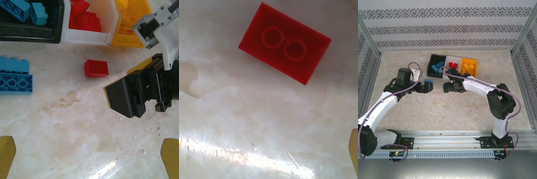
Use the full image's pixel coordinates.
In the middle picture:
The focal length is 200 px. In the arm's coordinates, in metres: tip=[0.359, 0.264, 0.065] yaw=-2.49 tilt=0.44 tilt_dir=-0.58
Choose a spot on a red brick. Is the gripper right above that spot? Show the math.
Red brick: at (285, 42)
Going straight down, the gripper lands at: (274, 108)
Offset right in the picture ≈ 0.009 m
Offset up in the picture ≈ 0.047 m
Picture right, in the arm's axes = (cos(yaw), sin(yaw)) = (cos(-2.49), sin(-2.49)) = (-0.795, -0.606)
Picture up, in the arm's axes = (-sin(yaw), cos(yaw)) = (0.606, -0.795)
Move = offset right × picture right + offset up × picture up = 0.009 × (-0.795, -0.606) + 0.047 × (0.606, -0.795) = (0.021, -0.043) m
Target = tip + move = (0.359, 0.264) + (0.021, -0.043) = (0.380, 0.221) m
Length of the move = √(0.021² + (-0.043)²) = 0.048 m
Lined up (within 0.02 m)? 0.048 ≥ 0.02, so no
